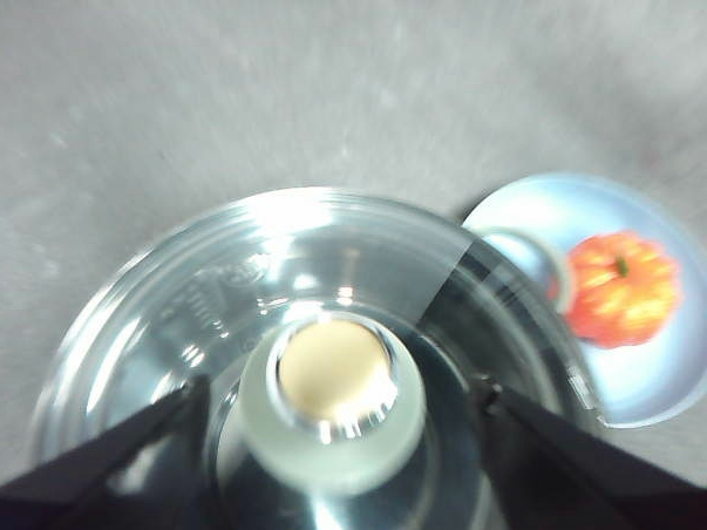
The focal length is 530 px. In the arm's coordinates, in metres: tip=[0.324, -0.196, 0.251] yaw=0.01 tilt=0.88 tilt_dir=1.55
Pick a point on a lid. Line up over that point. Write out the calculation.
Lid: pixel (169, 340)
Where the gripper would land: (336, 441)
Gap right in the image ≈ -0.085 m
Gap up in the image ≈ 0.070 m
Image right, in the arm's axes = (cos(yaw), sin(yaw)) = (cos(0.01), sin(0.01)) = (1.000, 0.010)
Image up, in the arm's axes = (-sin(yaw), cos(yaw)) = (-0.010, 1.000)
Move = gap right × image right + gap up × image up = -0.085 × (1.000, 0.010) + 0.070 × (-0.010, 1.000) = (-0.086, 0.069) m
Target = tip + move = (0.324, -0.196) + (-0.086, 0.069) = (0.238, -0.127) m
Distance to move = √((-0.086)² + 0.069²) = 0.110 m
Already lined up (within 0.02 m)? 0.110 ≥ 0.02, so no
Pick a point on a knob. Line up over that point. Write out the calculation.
Knob: pixel (334, 388)
Where the gripper would land: (336, 441)
Gap right in the image ≈ -0.001 m
Gap up in the image ≈ 0.016 m
Image right, in the arm's axes = (cos(yaw), sin(yaw)) = (cos(0.01), sin(0.01)) = (1.000, 0.010)
Image up, in the arm's axes = (-sin(yaw), cos(yaw)) = (-0.010, 1.000)
Move = gap right × image right + gap up × image up = -0.001 × (1.000, 0.010) + 0.016 × (-0.010, 1.000) = (-0.001, 0.016) m
Target = tip + move = (0.324, -0.196) + (-0.001, 0.016) = (0.323, -0.180) m
Distance to move = √((-0.001)² + 0.016²) = 0.016 m
Already lined up (within 0.02 m)? 0.016 < 0.02, so yes
